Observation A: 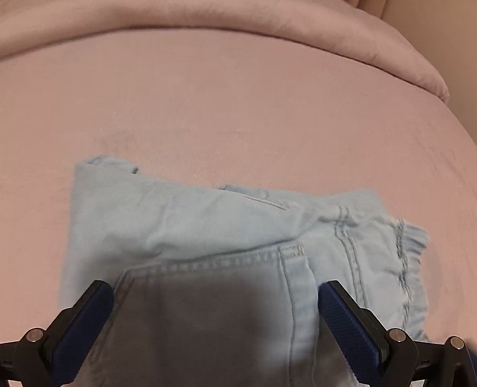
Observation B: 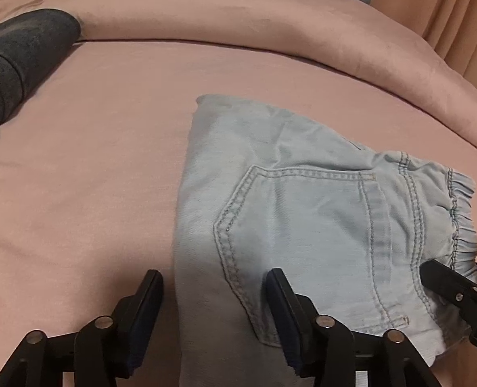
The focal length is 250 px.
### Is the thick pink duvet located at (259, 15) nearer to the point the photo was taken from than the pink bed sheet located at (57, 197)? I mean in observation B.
nope

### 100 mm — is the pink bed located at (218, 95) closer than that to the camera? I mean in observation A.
nope

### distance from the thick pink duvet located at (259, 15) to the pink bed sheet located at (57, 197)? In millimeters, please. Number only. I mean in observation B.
325

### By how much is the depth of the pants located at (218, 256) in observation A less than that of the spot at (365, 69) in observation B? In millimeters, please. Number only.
200

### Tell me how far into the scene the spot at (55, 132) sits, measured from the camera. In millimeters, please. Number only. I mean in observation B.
171

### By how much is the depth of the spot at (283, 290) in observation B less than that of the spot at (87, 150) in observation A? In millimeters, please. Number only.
81

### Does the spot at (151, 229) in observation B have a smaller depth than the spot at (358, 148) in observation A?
yep

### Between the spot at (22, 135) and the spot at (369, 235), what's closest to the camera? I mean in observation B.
spot at (369, 235)

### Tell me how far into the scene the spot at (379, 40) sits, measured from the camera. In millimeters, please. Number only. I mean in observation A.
393

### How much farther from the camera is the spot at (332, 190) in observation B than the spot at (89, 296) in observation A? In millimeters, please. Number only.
60

